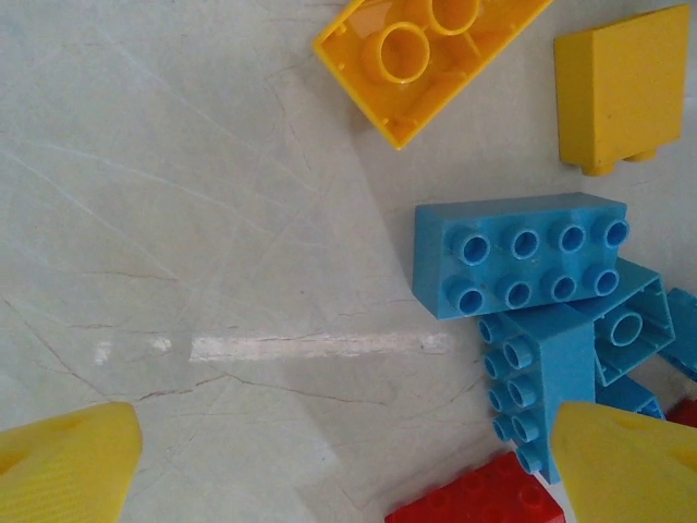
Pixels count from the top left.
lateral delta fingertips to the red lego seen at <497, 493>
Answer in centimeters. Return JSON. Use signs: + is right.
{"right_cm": 6.1}

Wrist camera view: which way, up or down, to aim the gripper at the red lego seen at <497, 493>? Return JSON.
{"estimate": "down"}

